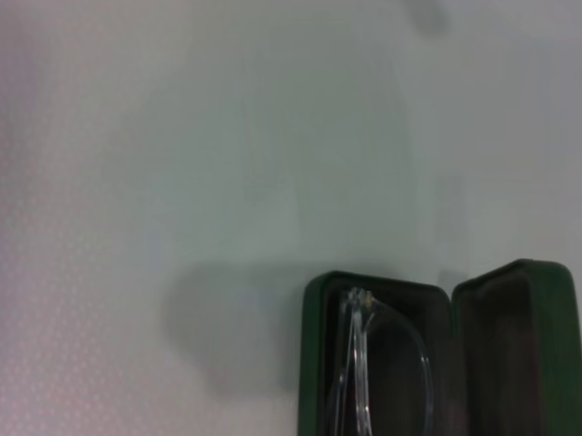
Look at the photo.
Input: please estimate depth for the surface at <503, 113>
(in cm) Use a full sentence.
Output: The surface at <503, 113> is at a depth of 32 cm.
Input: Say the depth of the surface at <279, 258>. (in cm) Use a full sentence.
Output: The camera depth at the surface at <279, 258> is 23 cm.
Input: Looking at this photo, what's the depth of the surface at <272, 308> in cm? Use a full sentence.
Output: The range from the camera to the surface at <272, 308> is 23 cm.
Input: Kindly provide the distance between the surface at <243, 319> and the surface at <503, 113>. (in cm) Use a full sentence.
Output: The segment joining the surface at <243, 319> and the surface at <503, 113> has a length of 19 cm.
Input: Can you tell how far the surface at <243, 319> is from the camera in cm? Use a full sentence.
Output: The surface at <243, 319> appears at a camera distance of 22 cm.
